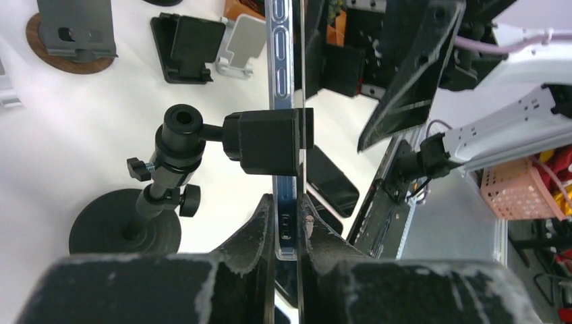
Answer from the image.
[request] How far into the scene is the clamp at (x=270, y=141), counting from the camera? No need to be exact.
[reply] 5in
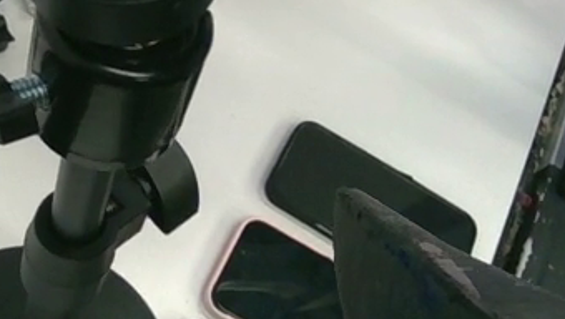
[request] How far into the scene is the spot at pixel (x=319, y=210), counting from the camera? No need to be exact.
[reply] 20in
